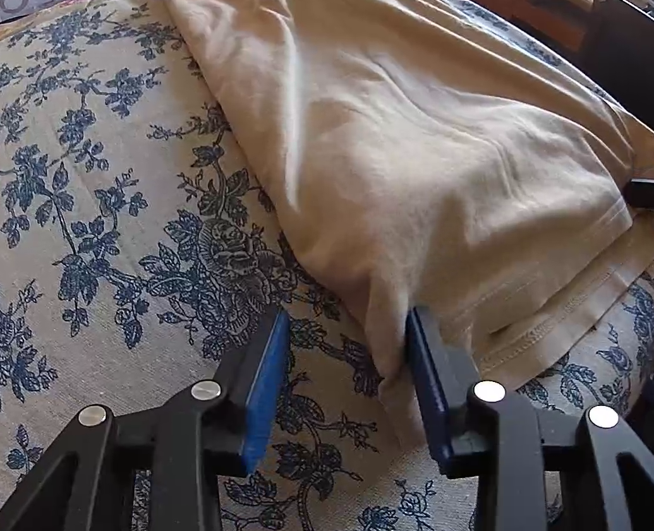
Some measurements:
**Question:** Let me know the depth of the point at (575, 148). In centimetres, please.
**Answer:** approximately 17.1cm

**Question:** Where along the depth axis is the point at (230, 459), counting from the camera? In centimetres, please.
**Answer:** approximately 6.7cm

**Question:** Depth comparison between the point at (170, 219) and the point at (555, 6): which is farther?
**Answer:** the point at (555, 6)

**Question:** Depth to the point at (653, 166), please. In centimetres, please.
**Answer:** approximately 18.8cm

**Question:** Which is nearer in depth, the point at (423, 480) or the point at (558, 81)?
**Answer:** the point at (423, 480)

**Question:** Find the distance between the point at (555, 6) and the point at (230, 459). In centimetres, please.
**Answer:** approximately 143.2cm

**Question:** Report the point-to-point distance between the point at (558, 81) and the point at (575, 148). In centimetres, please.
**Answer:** approximately 8.5cm

